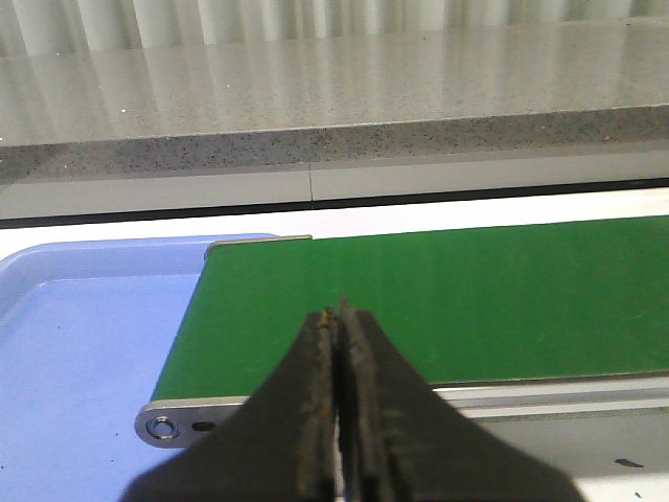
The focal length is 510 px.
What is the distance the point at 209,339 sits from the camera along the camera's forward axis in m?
0.287

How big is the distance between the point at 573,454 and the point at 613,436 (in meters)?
0.024

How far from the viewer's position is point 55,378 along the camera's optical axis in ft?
1.178

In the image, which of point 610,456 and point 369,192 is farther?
point 369,192

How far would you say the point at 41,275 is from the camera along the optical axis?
46.3 cm

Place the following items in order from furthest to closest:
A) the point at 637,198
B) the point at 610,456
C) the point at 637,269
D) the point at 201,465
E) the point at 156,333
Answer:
the point at 637,198 > the point at 156,333 > the point at 637,269 > the point at 610,456 > the point at 201,465

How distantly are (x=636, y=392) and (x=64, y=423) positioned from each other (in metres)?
0.325

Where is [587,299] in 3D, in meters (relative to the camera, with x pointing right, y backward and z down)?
(0.142, -0.291, 0.040)

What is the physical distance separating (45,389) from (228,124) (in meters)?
0.307

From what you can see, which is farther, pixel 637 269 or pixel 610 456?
pixel 637 269

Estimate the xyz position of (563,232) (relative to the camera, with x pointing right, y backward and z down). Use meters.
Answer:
(0.157, -0.355, 0.003)

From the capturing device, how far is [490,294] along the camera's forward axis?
11.91 inches

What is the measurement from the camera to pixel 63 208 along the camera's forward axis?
0.563 meters

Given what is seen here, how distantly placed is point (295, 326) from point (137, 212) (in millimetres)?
350

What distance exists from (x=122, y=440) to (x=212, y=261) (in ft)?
0.399

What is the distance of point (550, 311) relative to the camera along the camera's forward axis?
0.285 metres

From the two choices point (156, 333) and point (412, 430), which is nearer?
point (412, 430)

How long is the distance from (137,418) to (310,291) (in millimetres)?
119

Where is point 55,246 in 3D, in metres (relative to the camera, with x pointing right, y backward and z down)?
(-0.252, -0.466, 0.017)

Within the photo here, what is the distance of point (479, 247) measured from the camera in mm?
348

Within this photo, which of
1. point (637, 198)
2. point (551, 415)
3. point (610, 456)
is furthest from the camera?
point (637, 198)

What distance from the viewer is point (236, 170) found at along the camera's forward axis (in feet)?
1.803

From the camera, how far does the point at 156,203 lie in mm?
565
